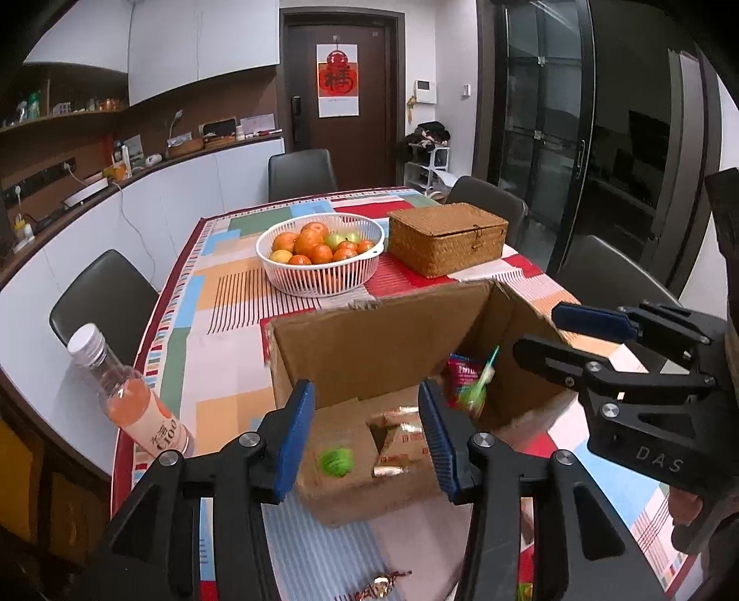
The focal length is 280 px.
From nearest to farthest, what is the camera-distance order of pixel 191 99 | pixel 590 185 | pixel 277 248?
pixel 277 248
pixel 590 185
pixel 191 99

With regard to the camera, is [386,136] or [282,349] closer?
[282,349]

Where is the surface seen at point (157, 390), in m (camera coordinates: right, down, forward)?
(-0.311, 0.114, 0.330)

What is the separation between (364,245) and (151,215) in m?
1.53

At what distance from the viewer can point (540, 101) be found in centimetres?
104.8

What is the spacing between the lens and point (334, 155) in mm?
2107

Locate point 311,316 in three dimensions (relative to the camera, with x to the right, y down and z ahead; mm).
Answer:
(-45, 2, 234)

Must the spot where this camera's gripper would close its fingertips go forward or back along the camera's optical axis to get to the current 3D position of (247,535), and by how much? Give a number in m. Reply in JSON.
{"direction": "back", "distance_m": 0.085}

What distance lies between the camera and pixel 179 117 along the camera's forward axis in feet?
4.26

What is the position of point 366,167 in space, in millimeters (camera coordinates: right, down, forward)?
(2, -1294, 2262)

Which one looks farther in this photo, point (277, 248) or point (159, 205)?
point (159, 205)

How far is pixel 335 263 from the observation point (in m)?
0.46

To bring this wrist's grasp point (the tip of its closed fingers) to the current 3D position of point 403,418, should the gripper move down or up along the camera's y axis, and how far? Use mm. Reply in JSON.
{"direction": "down", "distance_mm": 72}

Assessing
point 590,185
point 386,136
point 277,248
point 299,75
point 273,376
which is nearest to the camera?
point 273,376

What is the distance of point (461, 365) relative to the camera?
30.5 centimetres

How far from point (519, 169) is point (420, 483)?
1910 millimetres

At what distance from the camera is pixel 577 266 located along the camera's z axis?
22.55 inches

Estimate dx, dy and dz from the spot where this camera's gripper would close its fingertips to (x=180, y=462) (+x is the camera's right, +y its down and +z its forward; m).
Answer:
(-0.056, 0.010, -0.066)

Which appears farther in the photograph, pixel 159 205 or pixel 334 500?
pixel 159 205

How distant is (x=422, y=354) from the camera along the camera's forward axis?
1.018 feet

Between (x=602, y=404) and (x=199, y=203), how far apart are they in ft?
6.68

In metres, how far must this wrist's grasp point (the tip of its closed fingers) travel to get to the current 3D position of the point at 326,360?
0.14

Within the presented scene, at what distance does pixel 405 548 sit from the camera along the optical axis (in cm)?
20.1

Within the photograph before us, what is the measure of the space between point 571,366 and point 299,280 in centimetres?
43.4

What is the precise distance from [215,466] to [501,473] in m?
0.08

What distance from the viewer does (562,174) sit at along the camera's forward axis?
114.3cm

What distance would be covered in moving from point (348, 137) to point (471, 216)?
76.96 inches
